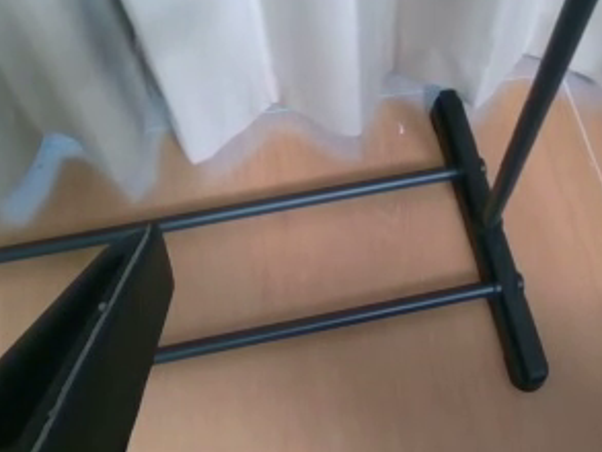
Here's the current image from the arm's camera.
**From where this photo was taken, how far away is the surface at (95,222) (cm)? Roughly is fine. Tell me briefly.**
The surface at (95,222) sits 88 cm from the camera.

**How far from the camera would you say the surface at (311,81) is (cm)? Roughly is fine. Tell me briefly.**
Measured from the camera, the surface at (311,81) is 82 cm away.

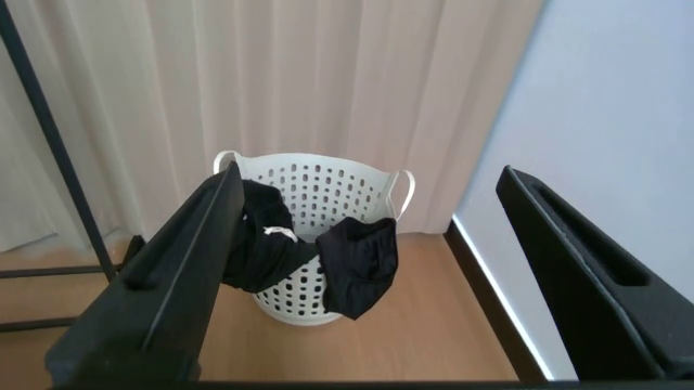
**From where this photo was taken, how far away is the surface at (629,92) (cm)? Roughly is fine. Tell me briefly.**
The surface at (629,92) sits 62 cm from the camera.

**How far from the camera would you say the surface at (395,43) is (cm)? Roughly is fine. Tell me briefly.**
Measured from the camera, the surface at (395,43) is 81 cm away.

